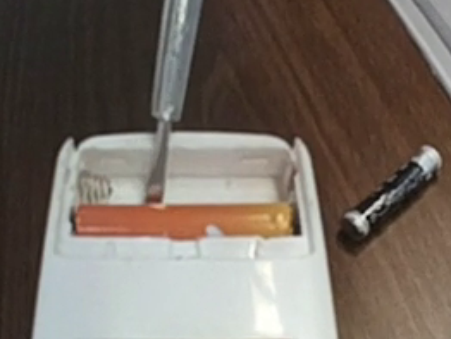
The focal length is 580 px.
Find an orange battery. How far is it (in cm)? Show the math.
Location: (93, 219)
Edges: (74, 222), (293, 220)
Size in the image = sqrt((293 - 74)^2 + (222 - 220)^2) = 219 px
Real size: about 4.3 cm
Distance = focal length * real size / size in the image = 580 * 4.3 / 219 = 11.4 cm
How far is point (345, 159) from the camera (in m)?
0.201
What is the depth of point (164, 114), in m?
0.120
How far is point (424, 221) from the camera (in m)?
0.179
